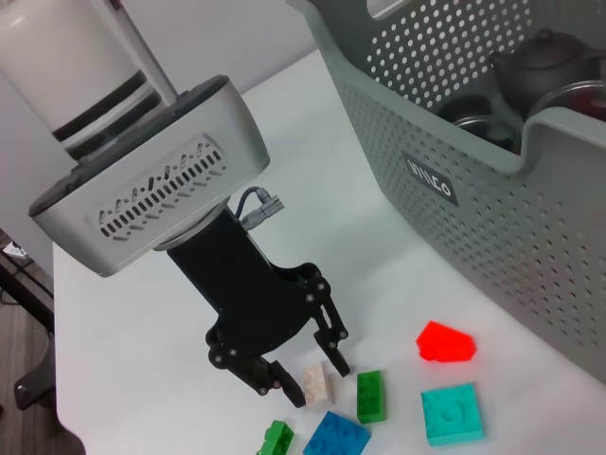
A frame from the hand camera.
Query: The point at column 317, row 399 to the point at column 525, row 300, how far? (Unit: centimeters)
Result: about 15 cm
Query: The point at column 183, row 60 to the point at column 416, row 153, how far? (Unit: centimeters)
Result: about 51 cm
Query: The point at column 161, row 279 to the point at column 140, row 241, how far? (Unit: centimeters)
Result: about 31 cm
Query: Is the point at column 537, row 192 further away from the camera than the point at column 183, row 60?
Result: no
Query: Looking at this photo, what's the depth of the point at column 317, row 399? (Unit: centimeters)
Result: about 38 cm
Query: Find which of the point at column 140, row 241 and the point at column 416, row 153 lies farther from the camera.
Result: the point at column 416, row 153
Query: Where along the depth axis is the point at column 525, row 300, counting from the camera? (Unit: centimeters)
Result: about 34 cm
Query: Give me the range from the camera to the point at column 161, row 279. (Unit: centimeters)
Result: about 56 cm
